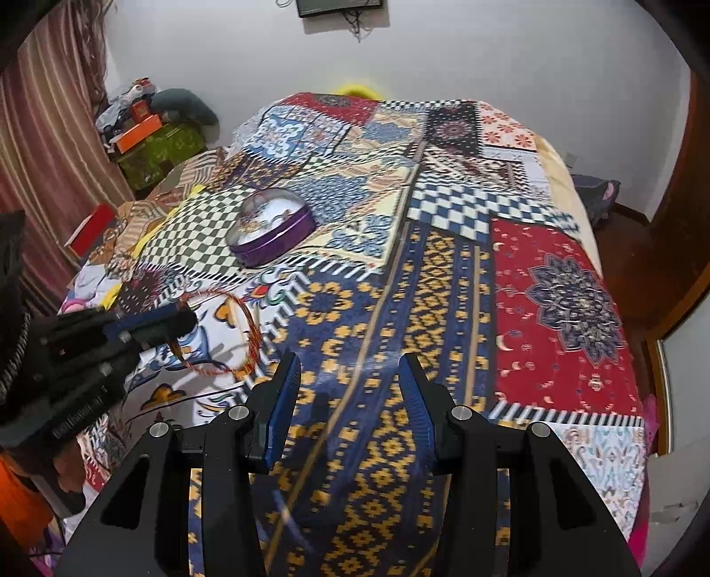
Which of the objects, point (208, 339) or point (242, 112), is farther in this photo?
point (242, 112)

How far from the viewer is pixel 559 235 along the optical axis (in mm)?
229

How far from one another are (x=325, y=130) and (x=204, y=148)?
4.722ft

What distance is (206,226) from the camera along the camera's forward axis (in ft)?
1.163

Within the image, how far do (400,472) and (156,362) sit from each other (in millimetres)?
195

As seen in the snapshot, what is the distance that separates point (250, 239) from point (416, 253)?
172 mm

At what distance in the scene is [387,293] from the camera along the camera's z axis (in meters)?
0.201

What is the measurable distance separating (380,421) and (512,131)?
2.152 feet

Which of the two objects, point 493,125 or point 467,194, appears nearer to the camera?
point 467,194

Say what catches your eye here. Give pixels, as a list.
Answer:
- striped curtain (49, 133)

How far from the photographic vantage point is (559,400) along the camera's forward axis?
128mm

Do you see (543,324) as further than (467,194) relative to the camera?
No

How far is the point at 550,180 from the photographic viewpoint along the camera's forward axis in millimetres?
385

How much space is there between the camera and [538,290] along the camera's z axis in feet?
0.630

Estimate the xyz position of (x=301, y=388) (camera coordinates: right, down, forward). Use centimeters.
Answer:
(-2.6, 5.7, 15.7)

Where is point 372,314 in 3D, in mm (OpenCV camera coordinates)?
(18, 14, 185)

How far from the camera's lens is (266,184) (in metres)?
0.437

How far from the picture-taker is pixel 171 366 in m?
0.175
